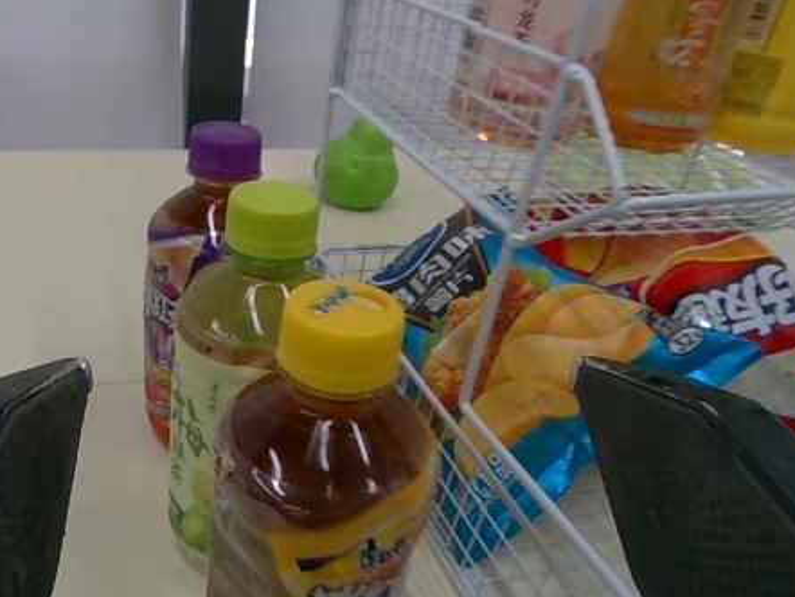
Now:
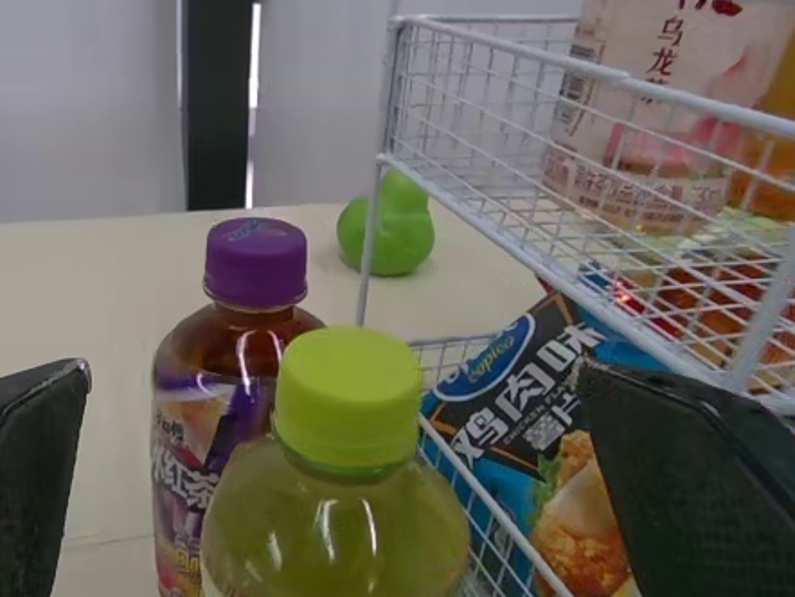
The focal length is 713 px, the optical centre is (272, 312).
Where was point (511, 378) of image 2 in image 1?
[423, 265]
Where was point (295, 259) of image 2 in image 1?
[253, 149]
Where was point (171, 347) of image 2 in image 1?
[163, 213]
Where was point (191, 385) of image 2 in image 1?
[175, 237]
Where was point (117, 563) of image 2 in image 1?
[115, 397]
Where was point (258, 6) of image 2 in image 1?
out of view
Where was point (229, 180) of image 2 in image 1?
hidden
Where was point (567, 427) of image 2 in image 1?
[454, 294]
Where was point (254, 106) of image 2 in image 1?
[250, 65]
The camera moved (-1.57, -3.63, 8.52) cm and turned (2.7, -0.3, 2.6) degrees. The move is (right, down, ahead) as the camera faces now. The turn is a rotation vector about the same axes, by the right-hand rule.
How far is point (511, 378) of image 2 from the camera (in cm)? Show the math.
Same point in image 1: (423, 265)
Lens distortion: small
With the camera's turn undone = (423, 265) rotated by (-2.7, 0.3, -2.6) degrees = (425, 292)
Disparity in x = 425 - 511 = -86 px
Pixels from centre = 425 - 272 = 153 px
Depth = (focal length * move right - pixels from centre * move ahead) / disparity = (713 * (-1.57) - 153 * 8.52) / (-86) = (-1119.41 - 1303.56) / (-86) = -2422.97 / (-86) = 28.2 cm
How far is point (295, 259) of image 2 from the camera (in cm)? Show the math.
Same point in image 1: (253, 149)
Lens distortion: small
With the camera's turn undone = (253, 149) rotated by (-2.7, 0.3, -2.6) degrees = (250, 185)
Disparity in y = 185 - 259 = -74 px
Pixels from centre = 185 - 312 = -127 px
Depth = (focal length * move down - pixels from centre * move ahead) / disparity = (713 * (-3.63) - (-127) * 8.52) / (-74) = (-2588.19 - (-1082.04)) / (-74) = -1506.15 / (-74) = 20.4 cm
